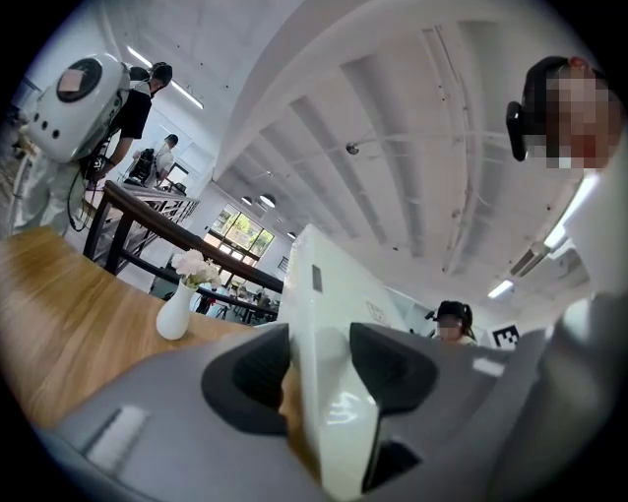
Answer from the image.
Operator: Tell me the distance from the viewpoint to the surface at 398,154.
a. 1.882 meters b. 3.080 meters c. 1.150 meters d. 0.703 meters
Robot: a.
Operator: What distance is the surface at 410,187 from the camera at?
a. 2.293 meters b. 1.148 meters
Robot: a.
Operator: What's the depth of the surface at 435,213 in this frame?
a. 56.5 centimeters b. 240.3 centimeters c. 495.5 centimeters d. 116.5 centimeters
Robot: b.
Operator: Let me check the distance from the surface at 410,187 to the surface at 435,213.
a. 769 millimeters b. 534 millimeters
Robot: a.
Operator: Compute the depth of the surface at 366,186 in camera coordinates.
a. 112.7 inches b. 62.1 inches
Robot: a.
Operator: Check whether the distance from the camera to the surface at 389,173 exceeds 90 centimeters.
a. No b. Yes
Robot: b.
